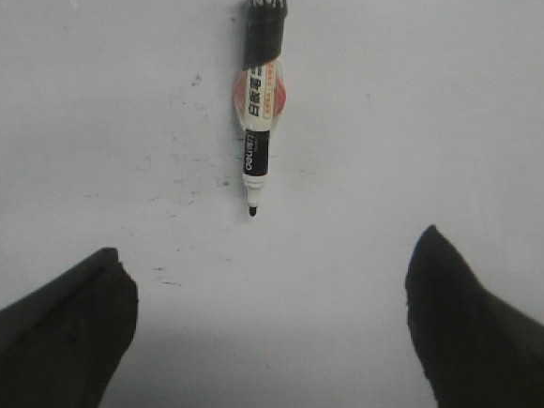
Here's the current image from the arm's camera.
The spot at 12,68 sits 10 in from the camera.
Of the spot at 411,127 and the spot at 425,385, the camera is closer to the spot at 411,127.
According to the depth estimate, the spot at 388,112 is 11 in from the camera.
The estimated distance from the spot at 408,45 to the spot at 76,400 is 9 in.
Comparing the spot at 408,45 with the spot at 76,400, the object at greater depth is the spot at 408,45.
